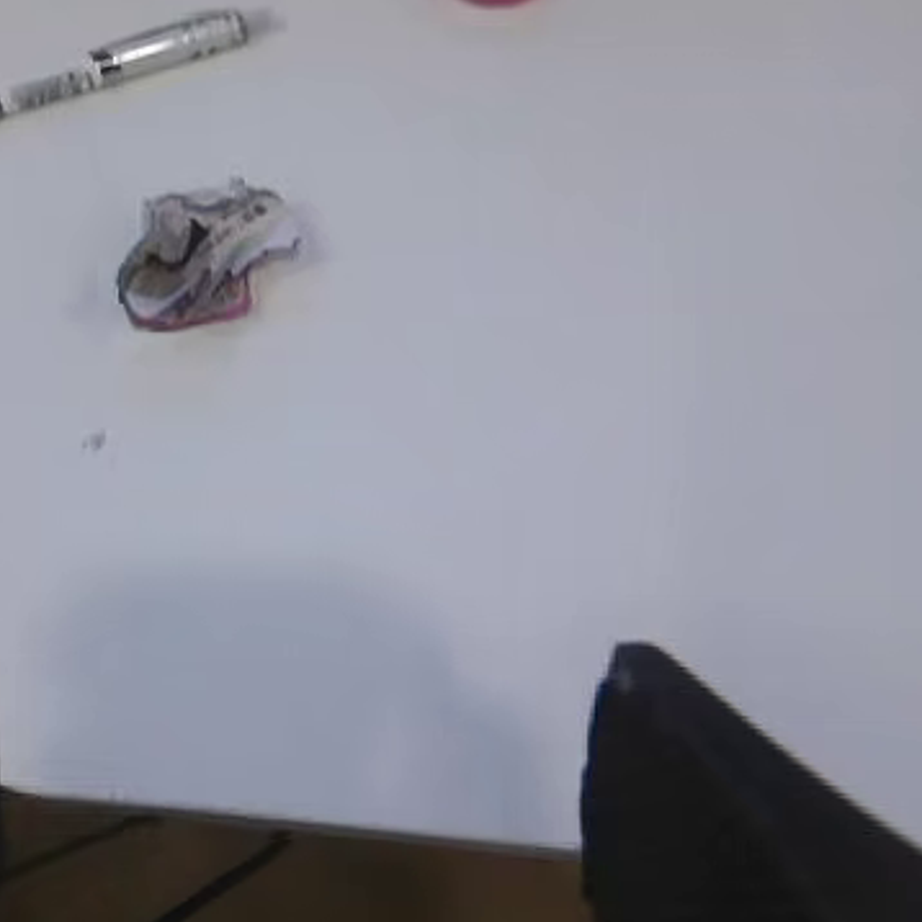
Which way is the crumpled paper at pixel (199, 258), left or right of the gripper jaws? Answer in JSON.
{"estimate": "left"}
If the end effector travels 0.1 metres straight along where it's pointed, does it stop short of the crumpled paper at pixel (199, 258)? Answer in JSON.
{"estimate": true}
